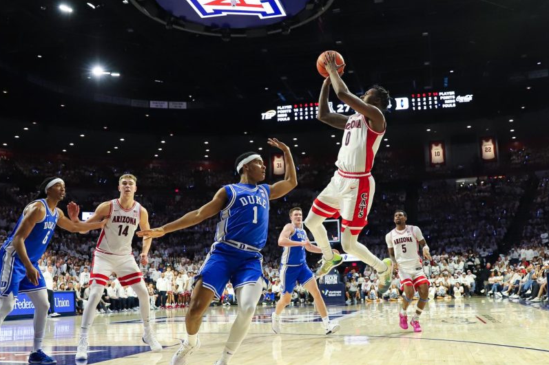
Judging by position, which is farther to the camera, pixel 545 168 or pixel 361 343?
pixel 545 168

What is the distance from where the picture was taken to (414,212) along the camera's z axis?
35863 millimetres

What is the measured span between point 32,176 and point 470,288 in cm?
2720

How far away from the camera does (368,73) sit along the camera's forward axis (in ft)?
93.9

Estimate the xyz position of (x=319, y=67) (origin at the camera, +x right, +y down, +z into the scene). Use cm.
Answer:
(46, -117, 539)

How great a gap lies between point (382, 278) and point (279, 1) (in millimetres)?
7244

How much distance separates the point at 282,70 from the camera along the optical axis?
2805cm

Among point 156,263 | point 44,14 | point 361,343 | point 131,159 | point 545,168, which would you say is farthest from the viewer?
point 131,159

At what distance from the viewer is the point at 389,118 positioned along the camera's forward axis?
32.5 meters

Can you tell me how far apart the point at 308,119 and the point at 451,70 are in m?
8.64

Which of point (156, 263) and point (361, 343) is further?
point (156, 263)

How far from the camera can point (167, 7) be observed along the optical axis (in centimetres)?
1195

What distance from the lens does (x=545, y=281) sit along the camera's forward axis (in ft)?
55.5

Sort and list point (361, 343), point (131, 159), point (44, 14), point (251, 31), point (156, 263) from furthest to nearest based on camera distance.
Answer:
1. point (131, 159)
2. point (156, 263)
3. point (44, 14)
4. point (251, 31)
5. point (361, 343)

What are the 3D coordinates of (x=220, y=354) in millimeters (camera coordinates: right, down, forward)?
(-650, 2076, 6537)

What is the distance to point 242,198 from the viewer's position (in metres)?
4.59

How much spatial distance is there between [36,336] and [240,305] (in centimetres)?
311

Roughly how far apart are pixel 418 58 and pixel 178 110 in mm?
14874

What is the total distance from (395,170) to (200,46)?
17.9 m

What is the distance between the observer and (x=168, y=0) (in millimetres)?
11673

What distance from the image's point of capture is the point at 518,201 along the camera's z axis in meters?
33.0

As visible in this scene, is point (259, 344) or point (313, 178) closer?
point (259, 344)

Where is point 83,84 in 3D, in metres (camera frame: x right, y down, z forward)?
(-10.58, -5.43, 30.28)
